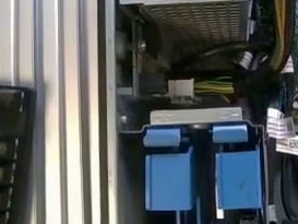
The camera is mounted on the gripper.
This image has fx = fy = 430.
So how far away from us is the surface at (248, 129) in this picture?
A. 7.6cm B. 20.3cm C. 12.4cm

B

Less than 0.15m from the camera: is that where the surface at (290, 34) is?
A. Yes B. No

B

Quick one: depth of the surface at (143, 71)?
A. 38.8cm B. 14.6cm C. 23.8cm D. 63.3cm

C

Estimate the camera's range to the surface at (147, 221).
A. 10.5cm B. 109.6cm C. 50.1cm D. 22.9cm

D

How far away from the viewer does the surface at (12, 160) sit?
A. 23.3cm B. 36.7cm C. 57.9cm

B

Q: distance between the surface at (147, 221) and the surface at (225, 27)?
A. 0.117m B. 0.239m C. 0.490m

A

